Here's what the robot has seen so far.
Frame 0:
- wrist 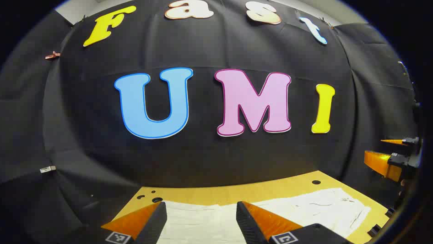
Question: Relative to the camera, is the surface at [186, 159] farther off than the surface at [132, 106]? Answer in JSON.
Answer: {"value": true}

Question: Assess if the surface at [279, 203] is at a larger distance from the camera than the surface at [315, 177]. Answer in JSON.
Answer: {"value": false}

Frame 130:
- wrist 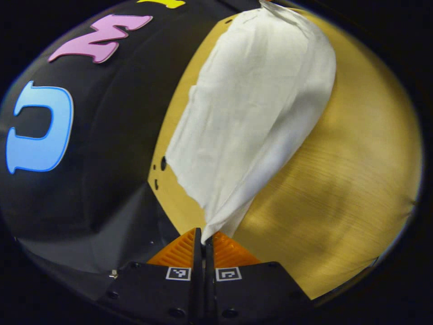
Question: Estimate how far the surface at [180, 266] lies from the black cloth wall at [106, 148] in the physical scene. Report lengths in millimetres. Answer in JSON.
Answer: {"value_mm": 501}

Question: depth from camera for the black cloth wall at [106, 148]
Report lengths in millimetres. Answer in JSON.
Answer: {"value_mm": 395}

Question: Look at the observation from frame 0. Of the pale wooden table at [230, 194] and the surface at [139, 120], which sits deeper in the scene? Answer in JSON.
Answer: {"value": "pale wooden table at [230, 194]"}

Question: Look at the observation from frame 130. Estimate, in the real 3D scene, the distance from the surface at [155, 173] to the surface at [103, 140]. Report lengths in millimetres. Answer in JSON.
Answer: {"value_mm": 257}

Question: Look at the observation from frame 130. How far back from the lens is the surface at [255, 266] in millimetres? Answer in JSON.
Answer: {"value_mm": 63}

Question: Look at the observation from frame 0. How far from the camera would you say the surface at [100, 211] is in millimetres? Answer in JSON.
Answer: {"value_mm": 492}

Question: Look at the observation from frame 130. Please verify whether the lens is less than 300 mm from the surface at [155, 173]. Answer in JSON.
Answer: {"value": false}

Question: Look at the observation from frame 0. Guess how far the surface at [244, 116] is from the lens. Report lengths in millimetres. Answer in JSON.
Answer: {"value_mm": 604}

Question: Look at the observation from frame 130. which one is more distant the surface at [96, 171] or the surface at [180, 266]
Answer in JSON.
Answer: {"value": "surface at [96, 171]"}

